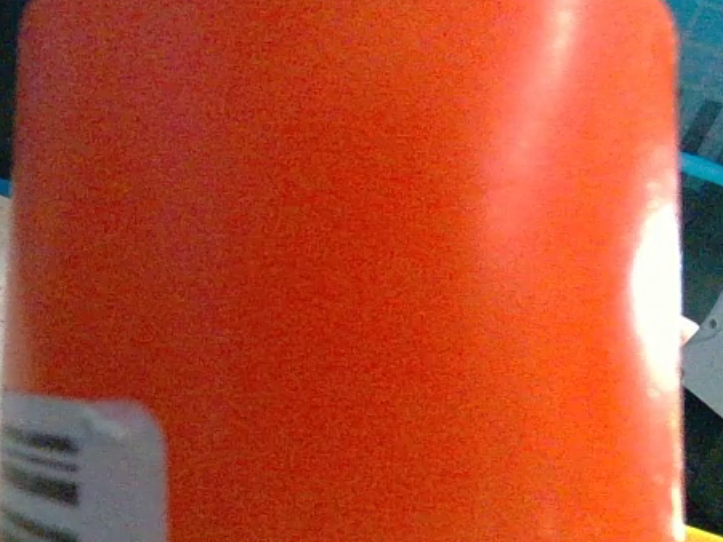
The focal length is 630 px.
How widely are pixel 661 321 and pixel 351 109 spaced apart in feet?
0.11

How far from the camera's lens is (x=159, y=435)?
48mm

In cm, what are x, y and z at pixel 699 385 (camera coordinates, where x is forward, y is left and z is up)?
(37.2, -19.7, -6.7)

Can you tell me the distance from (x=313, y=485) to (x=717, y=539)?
0.05 m

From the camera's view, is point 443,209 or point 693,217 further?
point 693,217

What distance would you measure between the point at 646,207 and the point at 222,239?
1.50 inches

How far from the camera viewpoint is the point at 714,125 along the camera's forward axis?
64.5 centimetres

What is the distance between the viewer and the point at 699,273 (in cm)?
71.3

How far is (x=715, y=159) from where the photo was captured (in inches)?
25.91

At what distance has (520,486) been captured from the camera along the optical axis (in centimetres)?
4.9

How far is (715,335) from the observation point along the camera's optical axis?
14.39 inches

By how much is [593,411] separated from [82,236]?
4.5 centimetres

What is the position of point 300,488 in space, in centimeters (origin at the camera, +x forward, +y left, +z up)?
(4.7, 0.5, -1.6)

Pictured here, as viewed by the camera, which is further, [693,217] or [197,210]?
[693,217]

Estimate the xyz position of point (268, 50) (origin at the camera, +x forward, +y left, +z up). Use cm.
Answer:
(4.9, 0.7, 1.7)

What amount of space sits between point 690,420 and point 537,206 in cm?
38.6

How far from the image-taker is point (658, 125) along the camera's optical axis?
6.0 cm

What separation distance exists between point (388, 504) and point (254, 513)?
0.01 m

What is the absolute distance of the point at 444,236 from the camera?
1.95 inches

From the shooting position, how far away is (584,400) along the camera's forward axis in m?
0.05

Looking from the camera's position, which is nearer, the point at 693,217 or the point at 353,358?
the point at 353,358
